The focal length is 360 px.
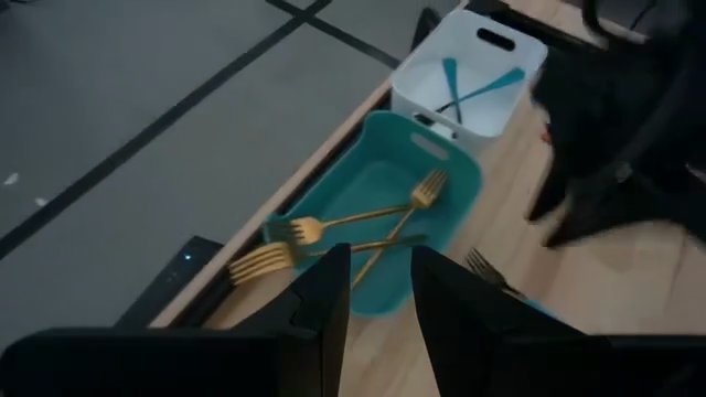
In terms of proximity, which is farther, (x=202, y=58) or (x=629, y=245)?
(x=202, y=58)

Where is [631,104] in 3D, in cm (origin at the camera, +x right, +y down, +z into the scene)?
(14.7, -5.2, 18.7)

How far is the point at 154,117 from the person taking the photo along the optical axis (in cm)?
149.4

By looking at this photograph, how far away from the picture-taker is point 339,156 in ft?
1.459

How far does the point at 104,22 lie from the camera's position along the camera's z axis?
5.829 ft

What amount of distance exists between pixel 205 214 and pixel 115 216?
317 mm

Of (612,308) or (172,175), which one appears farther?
(172,175)

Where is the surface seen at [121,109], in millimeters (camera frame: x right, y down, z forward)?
(-992, -393, 1504)

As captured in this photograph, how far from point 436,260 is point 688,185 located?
0.581 ft

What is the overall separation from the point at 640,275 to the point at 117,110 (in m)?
1.788

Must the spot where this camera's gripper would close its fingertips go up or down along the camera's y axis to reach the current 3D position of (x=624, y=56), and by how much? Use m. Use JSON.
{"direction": "up", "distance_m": 0.094}

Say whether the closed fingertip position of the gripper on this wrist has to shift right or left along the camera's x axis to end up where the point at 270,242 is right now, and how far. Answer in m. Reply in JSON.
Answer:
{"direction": "left", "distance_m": 0.084}

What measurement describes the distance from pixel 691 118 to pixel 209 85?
1707 millimetres

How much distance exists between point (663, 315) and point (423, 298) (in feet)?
1.429

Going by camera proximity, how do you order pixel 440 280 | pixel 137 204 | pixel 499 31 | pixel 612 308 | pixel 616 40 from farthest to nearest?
pixel 137 204 → pixel 499 31 → pixel 612 308 → pixel 616 40 → pixel 440 280

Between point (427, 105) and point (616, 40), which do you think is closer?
point (616, 40)

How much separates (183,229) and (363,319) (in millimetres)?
1085

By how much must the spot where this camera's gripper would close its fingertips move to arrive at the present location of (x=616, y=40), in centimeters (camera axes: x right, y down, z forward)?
(13.8, -11.1, 9.0)

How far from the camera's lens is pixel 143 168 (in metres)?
1.368

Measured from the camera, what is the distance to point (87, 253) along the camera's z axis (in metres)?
1.195

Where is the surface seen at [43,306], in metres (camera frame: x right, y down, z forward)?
(-0.977, 0.326, 1.107)

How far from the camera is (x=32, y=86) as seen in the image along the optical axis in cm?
153.9

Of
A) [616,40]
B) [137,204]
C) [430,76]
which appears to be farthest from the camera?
[137,204]

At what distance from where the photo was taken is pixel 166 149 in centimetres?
141.7

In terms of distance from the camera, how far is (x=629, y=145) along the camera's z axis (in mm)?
204

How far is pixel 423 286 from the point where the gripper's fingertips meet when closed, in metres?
0.018

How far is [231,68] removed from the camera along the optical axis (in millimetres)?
1656
